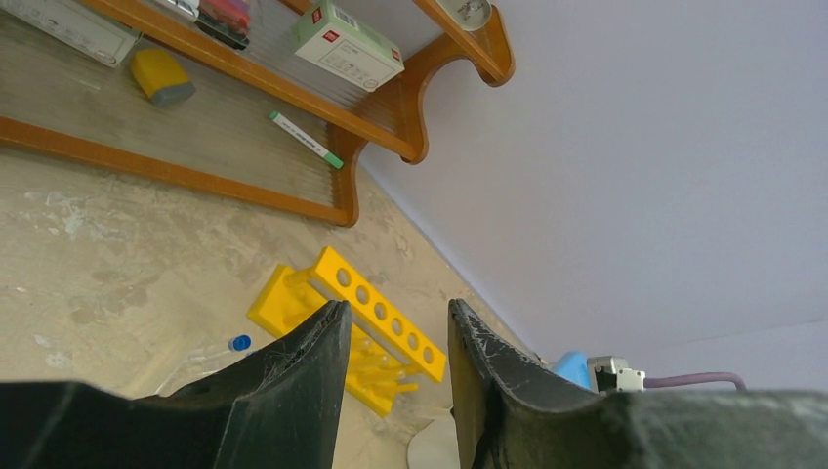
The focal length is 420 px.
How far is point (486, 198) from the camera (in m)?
0.722
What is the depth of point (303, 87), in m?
0.419
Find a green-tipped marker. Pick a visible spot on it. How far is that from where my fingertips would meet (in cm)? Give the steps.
Where the fingertips would meet: at (399, 306), depth ≈ 14.8 cm
Green-tipped marker: at (277, 117), depth ≈ 54.2 cm
Forward = object depth - fingertip depth = 54.2 - 14.8 = 39.4 cm
Right of the fingertips ≈ -17.7 cm
Down from the fingertips ≈ -18.0 cm
Straight-line distance = sqrt(forward^2 + right^2 + down^2) = sqrt(39.4^2 + (-17.7)^2 + (-18.0)^2) = 46.8 cm
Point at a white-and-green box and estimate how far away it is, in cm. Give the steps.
Position in the image: (340, 44)
Opposite edges: (332, 72), (364, 24)
Size in pixels = sqrt((364 - 332)^2 + (72 - 24)^2) = 58 px
True size ≈ 5.9 cm
Depth = focal length * true size / size in pixels = 420 * 5.9 / 58 = 42.7 cm
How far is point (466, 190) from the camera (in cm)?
71.7
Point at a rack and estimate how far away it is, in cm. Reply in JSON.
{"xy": [257, 80], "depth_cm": 36.8}
